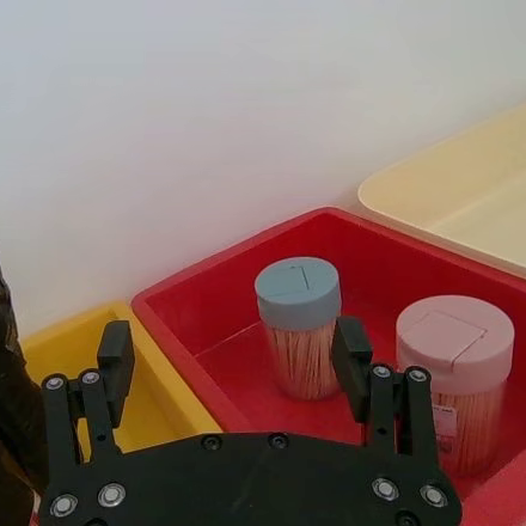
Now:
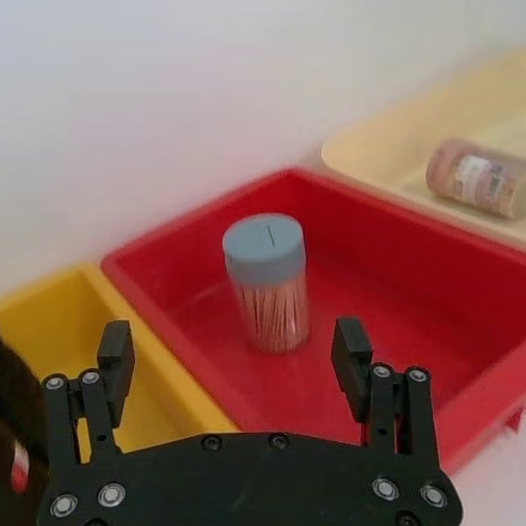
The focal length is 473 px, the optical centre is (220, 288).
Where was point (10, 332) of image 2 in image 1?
[38, 371]
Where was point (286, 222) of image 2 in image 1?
[321, 265]
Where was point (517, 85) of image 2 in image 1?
out of view
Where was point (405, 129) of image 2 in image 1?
[443, 170]
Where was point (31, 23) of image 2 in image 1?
[72, 70]
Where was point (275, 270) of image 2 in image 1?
[309, 314]
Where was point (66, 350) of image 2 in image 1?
hidden
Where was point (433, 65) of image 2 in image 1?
[471, 105]
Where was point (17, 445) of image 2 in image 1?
[34, 494]
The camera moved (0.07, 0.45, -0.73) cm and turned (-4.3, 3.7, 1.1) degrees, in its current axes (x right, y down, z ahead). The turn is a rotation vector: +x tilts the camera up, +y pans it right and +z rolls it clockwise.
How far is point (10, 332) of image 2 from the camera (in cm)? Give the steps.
Match in image 1: (38, 371)
Lens distortion: small
With the camera's turn undone = (38, 371) rotated by (4.3, -3.7, -1.1) degrees = (6, 340)
Parallax in y = 340 - 332 = 8 px, too small to triangulate
Depth by eye ~ 31.7 cm
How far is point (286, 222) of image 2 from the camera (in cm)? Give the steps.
Match in image 1: (321, 265)
Lens distortion: small
With the camera's turn undone = (321, 265) rotated by (4.3, -3.7, -1.1) degrees = (289, 228)
Parallax in y = 228 - 222 = 6 px, too small to triangulate
Depth by eye ~ 31.0 cm
